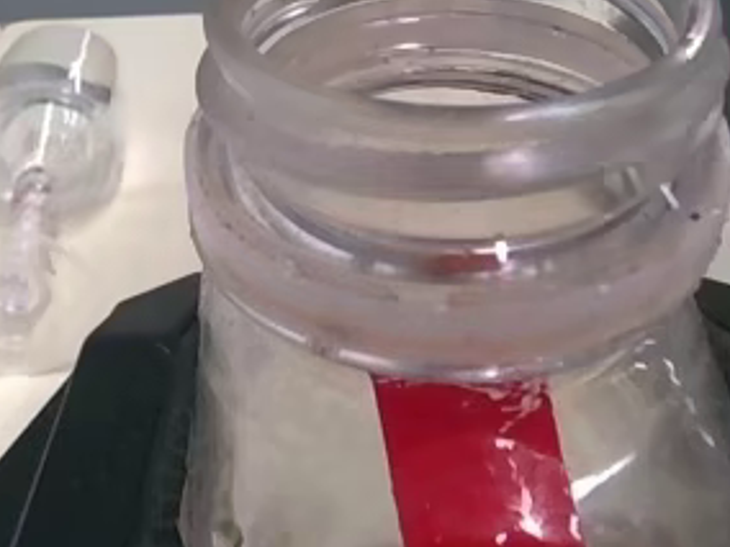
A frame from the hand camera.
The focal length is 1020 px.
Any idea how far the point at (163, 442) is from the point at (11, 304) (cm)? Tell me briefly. The distance separating the point at (163, 442) and the point at (11, 304) is roughly 35.5 cm.
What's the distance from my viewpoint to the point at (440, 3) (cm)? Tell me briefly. From the viewpoint of this photo, the point at (440, 3) is 8.1 cm away.
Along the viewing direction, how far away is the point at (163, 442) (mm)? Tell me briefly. The camera sees the point at (163, 442) at a depth of 71 mm.
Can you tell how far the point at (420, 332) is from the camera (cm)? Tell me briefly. The distance from the camera to the point at (420, 332) is 6.7 cm.
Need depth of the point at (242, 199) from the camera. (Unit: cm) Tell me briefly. Looking through the camera, the point at (242, 199) is about 6.7 cm away.
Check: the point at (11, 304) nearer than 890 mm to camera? Yes
